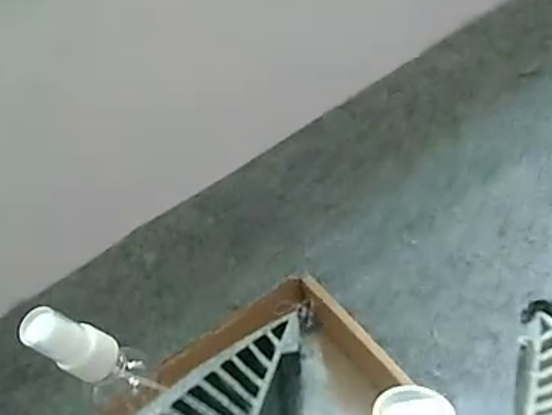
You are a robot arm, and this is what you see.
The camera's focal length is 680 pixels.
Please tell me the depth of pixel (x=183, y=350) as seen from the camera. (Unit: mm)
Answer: 398 mm
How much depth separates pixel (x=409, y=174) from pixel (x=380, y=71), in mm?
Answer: 92 mm
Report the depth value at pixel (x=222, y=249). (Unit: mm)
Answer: 507 mm
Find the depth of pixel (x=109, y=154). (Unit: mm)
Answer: 501 mm
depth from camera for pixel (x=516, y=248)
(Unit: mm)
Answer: 436 mm
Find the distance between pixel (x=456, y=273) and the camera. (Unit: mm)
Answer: 434 mm
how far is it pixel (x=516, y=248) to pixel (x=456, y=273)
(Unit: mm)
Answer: 44 mm
